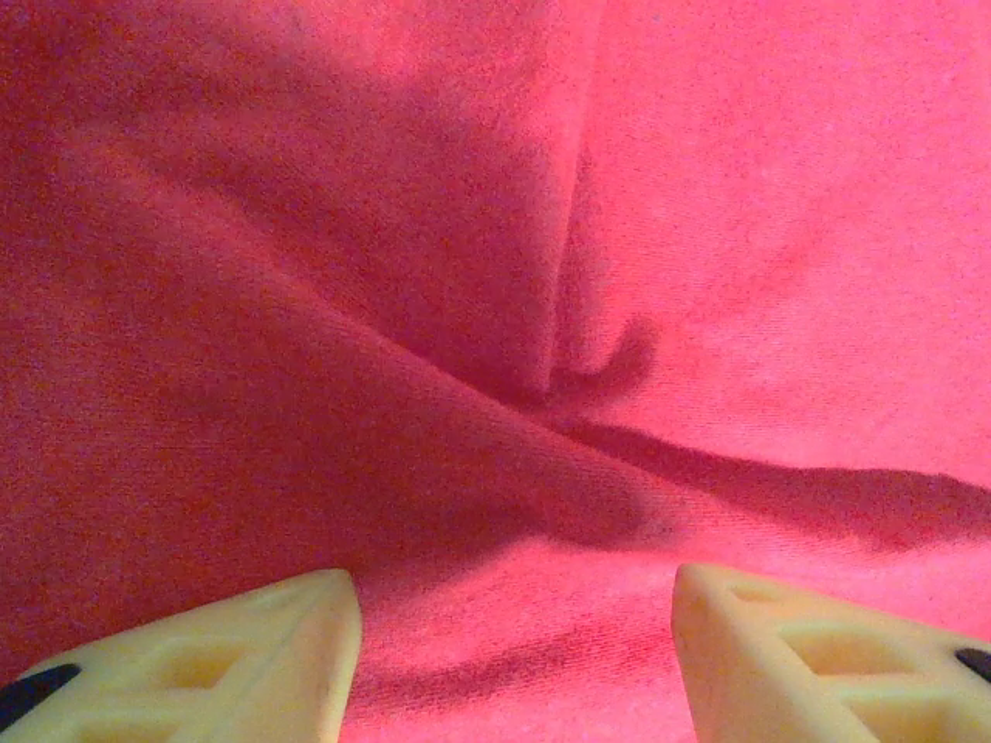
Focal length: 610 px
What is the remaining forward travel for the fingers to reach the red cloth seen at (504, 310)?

28 millimeters.

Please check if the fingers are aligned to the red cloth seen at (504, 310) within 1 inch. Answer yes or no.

No.

